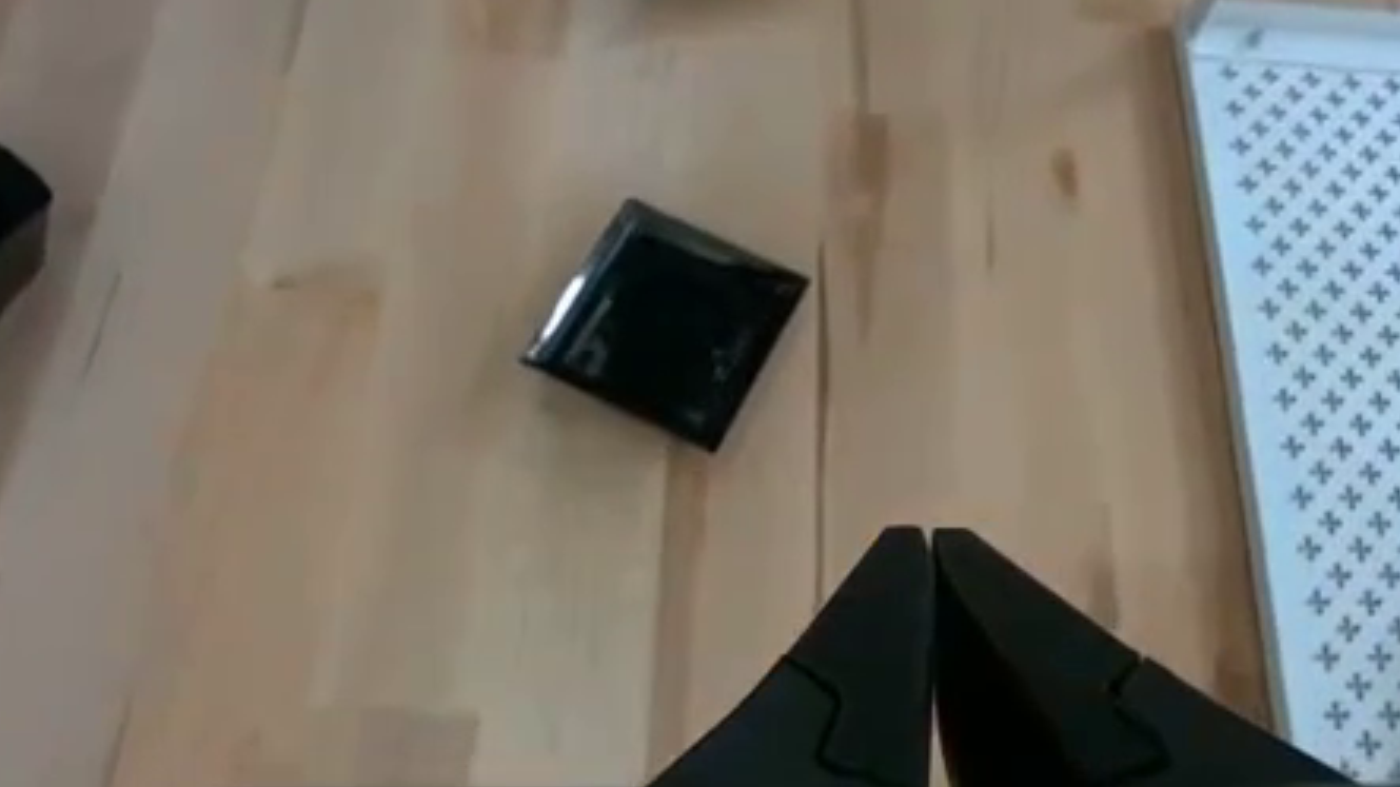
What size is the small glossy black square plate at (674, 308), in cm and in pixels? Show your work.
Actual span ≈ 6.0 cm
Edge pixels: (576, 278), (759, 365)
Span in the image = √((759 - 576)² + (365 - 278)²) = 203 px
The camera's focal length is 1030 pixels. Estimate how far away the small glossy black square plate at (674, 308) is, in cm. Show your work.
Depth = focal length × actual span / span in the image = 1030 × 6.0 / 203 = 30.4 cm
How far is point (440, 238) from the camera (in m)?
0.317
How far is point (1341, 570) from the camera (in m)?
0.302
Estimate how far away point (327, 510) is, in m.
0.282
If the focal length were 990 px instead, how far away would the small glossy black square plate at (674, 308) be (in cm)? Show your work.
Depth = focal length × actual span / span in the image = 990 × 6.0 / 203 = 29.3 cm
